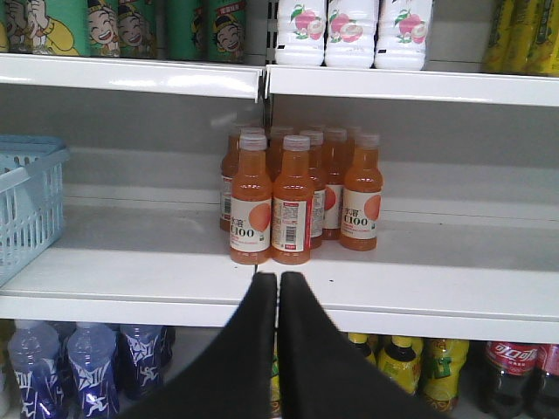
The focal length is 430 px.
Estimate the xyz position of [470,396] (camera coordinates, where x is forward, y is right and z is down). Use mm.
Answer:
(821, 364, 379)

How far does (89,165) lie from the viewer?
86.8cm

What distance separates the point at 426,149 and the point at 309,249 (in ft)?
1.125

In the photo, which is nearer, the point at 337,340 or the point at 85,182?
the point at 337,340

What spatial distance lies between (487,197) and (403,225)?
18.4cm

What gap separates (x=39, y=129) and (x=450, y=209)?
82.9 centimetres

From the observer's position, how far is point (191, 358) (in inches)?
35.44

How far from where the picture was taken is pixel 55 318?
0.562m

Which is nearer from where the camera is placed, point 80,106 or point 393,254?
point 393,254

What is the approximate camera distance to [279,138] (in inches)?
28.42

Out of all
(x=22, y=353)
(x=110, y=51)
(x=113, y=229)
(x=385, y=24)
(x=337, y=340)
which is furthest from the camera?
(x=113, y=229)

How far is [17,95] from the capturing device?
0.829 metres

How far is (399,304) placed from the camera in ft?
1.913

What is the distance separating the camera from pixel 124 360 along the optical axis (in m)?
0.751

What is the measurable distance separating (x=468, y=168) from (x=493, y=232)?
0.444 ft

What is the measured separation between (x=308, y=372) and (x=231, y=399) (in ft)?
0.048

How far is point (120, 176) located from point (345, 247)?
466mm

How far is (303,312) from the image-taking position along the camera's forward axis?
93 mm

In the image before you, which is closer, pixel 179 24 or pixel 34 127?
pixel 179 24

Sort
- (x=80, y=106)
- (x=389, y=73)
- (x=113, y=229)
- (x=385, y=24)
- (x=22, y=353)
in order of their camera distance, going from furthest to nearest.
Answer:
(x=80, y=106) → (x=113, y=229) → (x=22, y=353) → (x=385, y=24) → (x=389, y=73)

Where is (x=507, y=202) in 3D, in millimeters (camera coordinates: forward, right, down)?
(881, 467, 14)

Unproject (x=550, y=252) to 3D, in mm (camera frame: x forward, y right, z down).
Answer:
(774, 486, 100)

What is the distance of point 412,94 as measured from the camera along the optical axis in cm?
47.2
